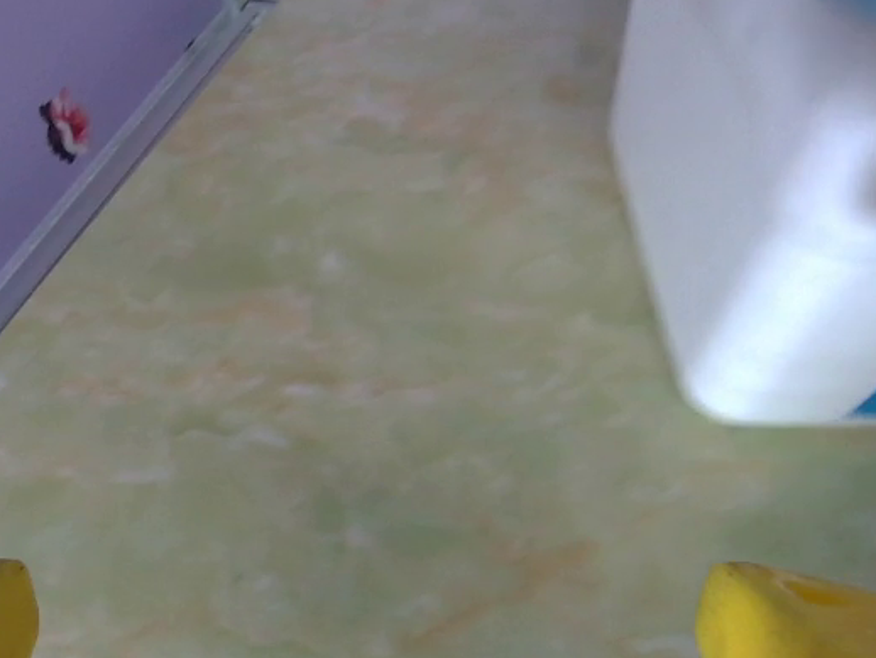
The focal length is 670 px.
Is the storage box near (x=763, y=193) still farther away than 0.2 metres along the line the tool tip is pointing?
no
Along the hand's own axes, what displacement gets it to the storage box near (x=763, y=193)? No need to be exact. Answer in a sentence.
It's 11 centimetres to the right, 2 centimetres up and 11 centimetres forward.
